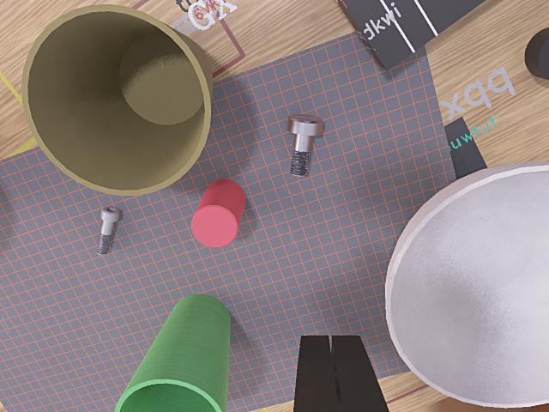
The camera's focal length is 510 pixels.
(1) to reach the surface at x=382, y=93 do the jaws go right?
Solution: Yep.
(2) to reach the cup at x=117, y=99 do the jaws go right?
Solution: Nope.
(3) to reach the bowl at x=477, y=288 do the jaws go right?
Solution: Yep.
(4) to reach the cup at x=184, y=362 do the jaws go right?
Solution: Nope.
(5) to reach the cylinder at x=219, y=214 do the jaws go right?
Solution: Nope.
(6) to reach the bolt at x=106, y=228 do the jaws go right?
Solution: Nope.
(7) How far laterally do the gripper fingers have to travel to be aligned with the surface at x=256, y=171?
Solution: Left 3 cm.
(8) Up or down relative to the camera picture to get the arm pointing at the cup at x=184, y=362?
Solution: Down.
